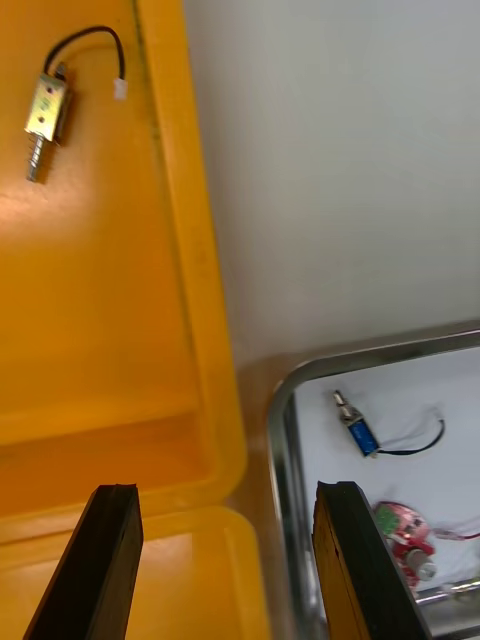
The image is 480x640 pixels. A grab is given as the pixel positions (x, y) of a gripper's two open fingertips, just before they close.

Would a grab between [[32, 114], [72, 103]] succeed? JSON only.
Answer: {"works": false, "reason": "finger_hits_object"}

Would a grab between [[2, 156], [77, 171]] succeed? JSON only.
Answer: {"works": true}

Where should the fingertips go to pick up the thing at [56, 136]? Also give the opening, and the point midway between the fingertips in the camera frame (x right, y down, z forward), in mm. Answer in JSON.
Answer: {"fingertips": [[18, 101], [90, 121]], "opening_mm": 38, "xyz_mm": [-95, -108, 211]}

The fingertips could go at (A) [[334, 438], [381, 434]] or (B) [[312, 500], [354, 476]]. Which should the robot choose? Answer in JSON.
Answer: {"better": "A", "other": "misses"}

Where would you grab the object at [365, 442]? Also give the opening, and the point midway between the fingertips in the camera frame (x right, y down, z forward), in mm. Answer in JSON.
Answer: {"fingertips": [[333, 437], [377, 413]], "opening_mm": 35, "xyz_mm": [88, 81, 276]}

